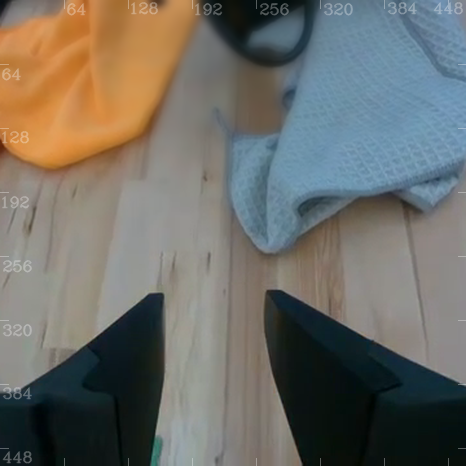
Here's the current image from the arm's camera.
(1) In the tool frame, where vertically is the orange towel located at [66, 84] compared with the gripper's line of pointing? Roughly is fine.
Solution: Should be 56 mm up.
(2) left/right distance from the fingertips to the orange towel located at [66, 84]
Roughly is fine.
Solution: Maybe 124 mm left.
